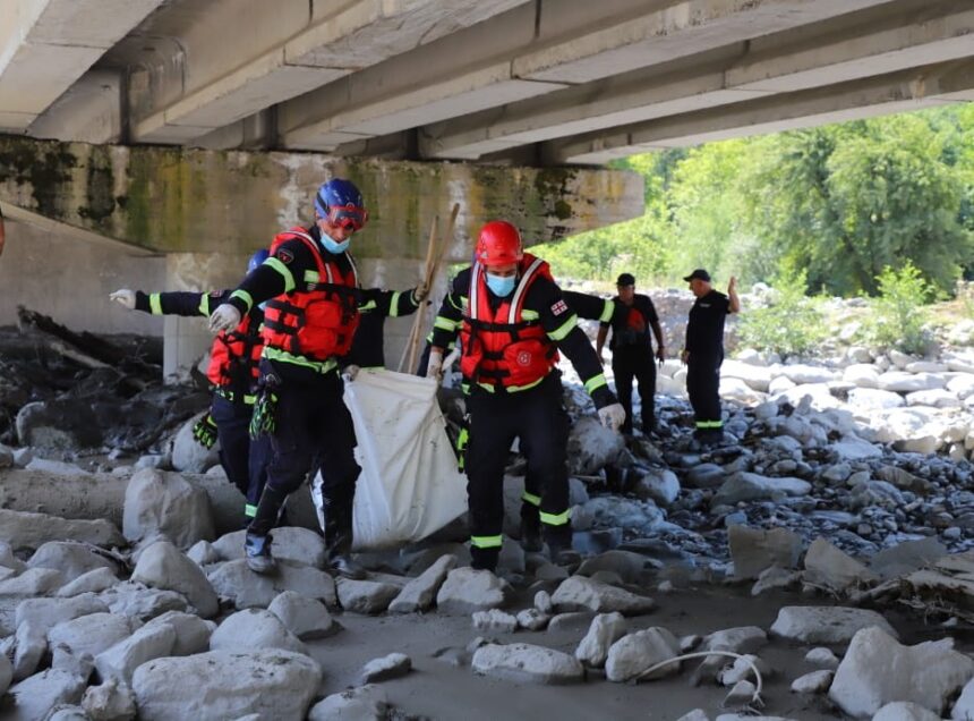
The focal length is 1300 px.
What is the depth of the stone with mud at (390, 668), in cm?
489.8
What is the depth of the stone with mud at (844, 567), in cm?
634.4
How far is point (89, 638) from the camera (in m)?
4.996
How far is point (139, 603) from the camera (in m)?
5.461
